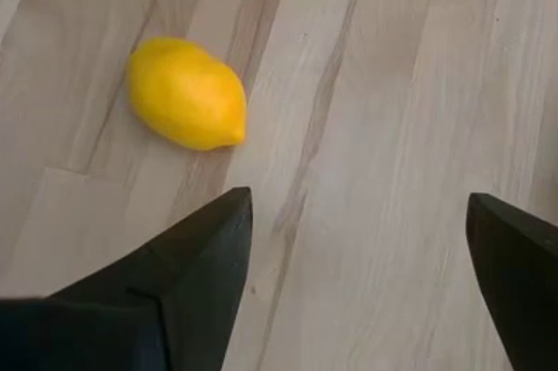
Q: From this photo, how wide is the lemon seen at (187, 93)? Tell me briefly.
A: Best guess: 5.6 centimetres.
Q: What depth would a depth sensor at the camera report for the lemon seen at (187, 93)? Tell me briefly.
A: It's about 21.9 centimetres away.
